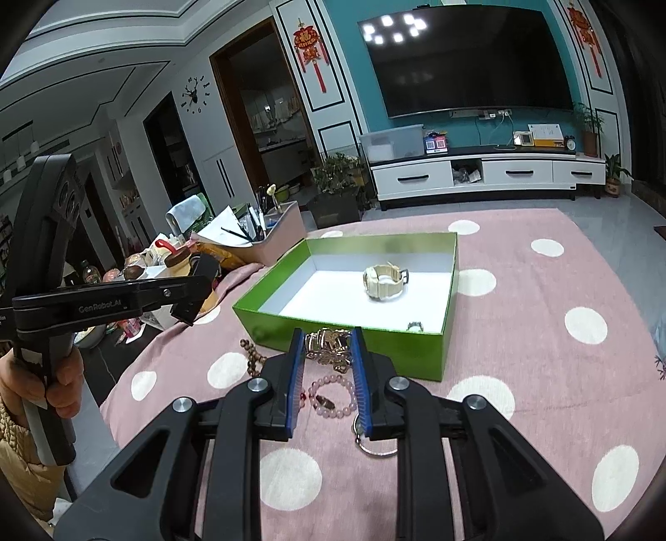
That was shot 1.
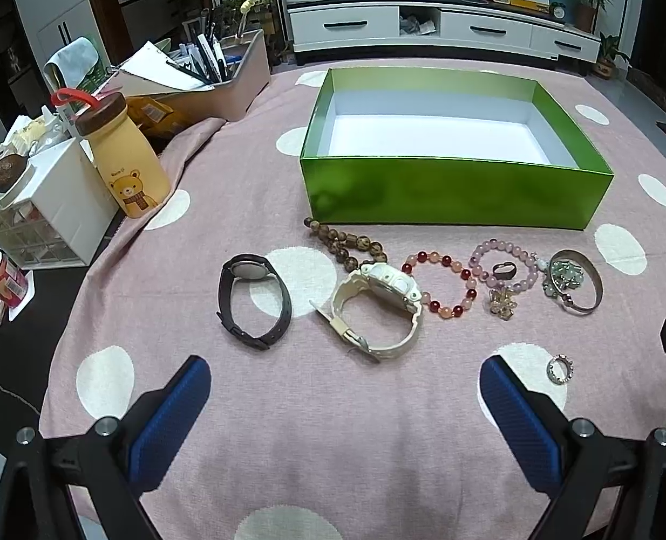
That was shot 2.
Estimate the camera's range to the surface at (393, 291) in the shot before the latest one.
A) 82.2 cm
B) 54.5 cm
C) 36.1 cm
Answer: C)
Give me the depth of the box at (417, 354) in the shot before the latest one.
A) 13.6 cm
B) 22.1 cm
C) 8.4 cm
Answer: B)
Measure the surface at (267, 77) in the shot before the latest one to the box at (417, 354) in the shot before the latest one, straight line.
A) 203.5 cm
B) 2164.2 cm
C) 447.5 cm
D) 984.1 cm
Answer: C)
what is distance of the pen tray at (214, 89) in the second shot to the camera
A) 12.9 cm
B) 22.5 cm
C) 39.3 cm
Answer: C)
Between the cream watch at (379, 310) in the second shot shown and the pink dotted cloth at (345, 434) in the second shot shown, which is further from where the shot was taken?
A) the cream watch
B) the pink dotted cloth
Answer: A)
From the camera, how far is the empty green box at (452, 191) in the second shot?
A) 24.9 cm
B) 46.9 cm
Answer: A)
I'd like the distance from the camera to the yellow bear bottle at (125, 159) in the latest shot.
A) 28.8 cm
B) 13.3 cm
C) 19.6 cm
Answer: A)
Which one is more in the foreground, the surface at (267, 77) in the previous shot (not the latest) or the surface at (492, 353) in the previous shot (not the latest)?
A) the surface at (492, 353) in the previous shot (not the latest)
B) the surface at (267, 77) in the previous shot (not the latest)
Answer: A)
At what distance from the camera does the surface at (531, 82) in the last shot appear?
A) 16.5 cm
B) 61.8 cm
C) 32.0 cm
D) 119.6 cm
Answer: C)
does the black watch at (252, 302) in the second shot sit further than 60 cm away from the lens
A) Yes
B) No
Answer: B)
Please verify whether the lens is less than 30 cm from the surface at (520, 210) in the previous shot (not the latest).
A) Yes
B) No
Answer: B)
